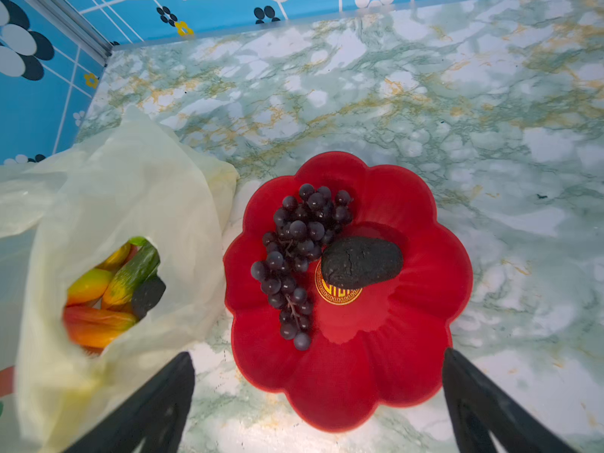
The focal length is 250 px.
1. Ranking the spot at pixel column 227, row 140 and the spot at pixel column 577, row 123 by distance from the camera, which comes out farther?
The spot at pixel column 227, row 140
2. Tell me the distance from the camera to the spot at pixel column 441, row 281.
0.238 meters
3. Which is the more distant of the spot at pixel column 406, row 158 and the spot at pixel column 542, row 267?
The spot at pixel column 406, row 158
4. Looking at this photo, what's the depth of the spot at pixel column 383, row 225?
0.293 meters
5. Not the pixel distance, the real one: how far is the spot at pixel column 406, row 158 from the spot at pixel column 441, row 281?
0.150 meters
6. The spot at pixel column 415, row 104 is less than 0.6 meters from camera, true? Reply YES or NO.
YES
